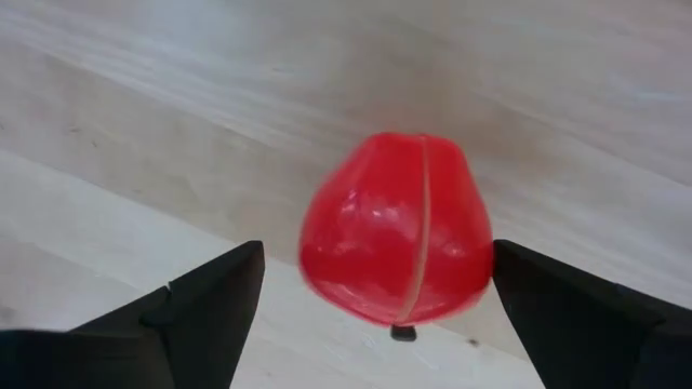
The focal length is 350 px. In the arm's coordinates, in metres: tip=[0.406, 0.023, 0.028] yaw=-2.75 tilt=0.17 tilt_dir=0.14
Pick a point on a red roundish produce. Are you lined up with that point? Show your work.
Red roundish produce: at (395, 243)
Going straight down, the gripper lands at: (381, 258)
Error right in the image ≈ 0.004 m
Error up in the image ≈ 0.012 m
Image right, in the arm's axes = (cos(yaw), sin(yaw)) = (cos(-2.75), sin(-2.75)) = (-0.924, -0.382)
Image up, in the arm's axes = (-sin(yaw), cos(yaw)) = (0.382, -0.924)
Move = error right × image right + error up × image up = 0.004 × (-0.924, -0.382) + 0.012 × (0.382, -0.924) = (0.001, -0.013) m
New position = tip + move = (0.406, 0.023) + (0.001, -0.013) = (0.407, 0.010) m
Distance to move = √(0.001² + (-0.013)²) = 0.013 m
Lined up (within 0.02 m)? 0.013 < 0.02, so yes
